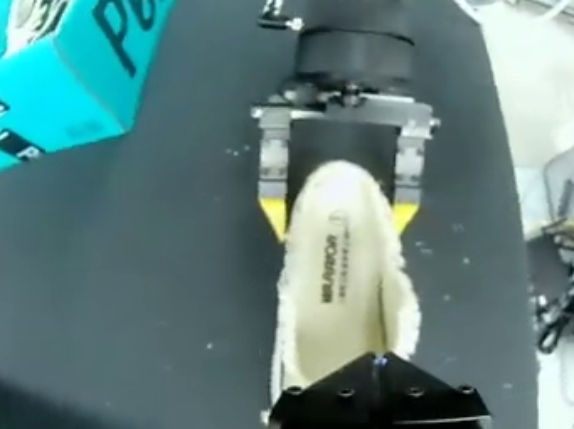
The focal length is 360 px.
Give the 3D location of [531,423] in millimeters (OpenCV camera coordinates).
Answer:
(221, 204, 238)

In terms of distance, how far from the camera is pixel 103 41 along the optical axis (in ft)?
0.909

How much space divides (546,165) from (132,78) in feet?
3.592

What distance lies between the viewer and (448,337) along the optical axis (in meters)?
0.269

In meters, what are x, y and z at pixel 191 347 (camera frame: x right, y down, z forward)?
(-0.087, 0.110, 0.284)

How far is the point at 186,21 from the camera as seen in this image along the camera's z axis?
1.247 ft

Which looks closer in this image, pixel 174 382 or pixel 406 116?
pixel 406 116

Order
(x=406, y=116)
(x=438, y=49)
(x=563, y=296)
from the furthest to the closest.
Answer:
(x=563, y=296)
(x=438, y=49)
(x=406, y=116)

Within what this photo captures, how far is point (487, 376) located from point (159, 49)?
0.486m

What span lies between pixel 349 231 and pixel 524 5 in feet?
5.993

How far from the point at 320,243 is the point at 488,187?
17.8 centimetres

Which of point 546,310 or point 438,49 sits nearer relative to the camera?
point 438,49

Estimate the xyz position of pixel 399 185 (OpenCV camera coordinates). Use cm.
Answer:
(8.5, -2.2, 25.9)

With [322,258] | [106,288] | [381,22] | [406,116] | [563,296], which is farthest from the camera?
[563,296]

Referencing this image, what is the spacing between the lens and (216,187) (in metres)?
0.319

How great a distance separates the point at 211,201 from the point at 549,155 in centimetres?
132.5

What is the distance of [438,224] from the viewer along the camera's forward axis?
0.296m

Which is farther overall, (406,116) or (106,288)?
(106,288)

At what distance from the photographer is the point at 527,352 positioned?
0.258 m

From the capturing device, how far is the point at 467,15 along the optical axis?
1.210 ft

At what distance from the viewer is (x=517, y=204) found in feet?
0.975

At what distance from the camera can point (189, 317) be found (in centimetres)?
29.1

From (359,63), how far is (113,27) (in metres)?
0.257
